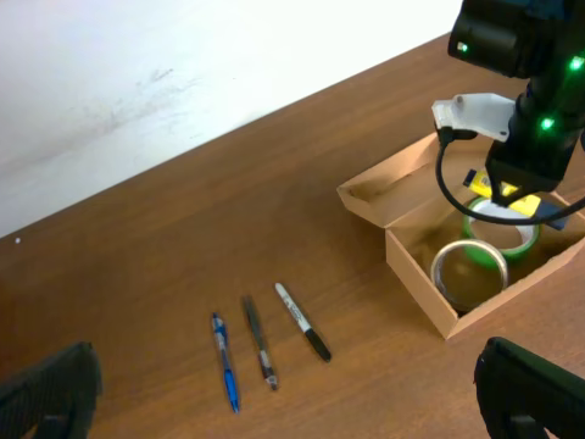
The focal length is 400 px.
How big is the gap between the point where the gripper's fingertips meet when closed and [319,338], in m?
0.465

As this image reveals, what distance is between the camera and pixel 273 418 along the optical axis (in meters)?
0.505

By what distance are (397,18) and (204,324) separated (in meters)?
0.631

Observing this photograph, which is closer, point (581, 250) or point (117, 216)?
point (581, 250)

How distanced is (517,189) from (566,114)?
12.2cm

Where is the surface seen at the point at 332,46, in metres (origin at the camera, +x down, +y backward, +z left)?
(-0.312, -0.715, -0.072)

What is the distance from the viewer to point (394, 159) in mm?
615

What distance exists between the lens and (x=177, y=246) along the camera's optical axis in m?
0.672

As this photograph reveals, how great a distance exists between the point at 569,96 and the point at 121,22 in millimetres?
554

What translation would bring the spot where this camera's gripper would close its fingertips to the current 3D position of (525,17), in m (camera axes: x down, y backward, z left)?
(-0.186, -0.200, -0.177)

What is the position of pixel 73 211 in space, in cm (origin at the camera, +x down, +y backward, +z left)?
(-1.5, -76.6, 42.6)

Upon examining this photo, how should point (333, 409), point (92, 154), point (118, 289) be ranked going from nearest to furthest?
point (333, 409), point (118, 289), point (92, 154)

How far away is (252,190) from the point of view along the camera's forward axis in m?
0.694

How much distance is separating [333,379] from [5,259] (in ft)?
2.151

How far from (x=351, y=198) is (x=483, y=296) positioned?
22.4 centimetres

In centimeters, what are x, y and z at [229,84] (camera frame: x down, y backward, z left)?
(-23.8, -69.8, 11.1)

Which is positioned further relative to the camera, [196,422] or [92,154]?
[92,154]

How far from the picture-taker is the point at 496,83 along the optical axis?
27.39 inches

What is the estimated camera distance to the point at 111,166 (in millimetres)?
740

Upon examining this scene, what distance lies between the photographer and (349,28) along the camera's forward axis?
69.9 cm

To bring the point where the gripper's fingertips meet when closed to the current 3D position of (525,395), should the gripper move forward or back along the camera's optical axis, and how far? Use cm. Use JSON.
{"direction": "back", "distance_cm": 1.9}

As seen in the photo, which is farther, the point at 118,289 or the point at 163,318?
the point at 118,289

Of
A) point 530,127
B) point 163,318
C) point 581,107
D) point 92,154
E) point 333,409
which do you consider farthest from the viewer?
point 92,154

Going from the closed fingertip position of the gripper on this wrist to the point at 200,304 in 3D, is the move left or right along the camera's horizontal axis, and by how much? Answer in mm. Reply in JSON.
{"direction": "left", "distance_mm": 141}

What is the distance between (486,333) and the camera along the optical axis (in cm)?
50.0

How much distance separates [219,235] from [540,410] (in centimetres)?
61.3

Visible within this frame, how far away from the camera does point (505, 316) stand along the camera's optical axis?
0.506m
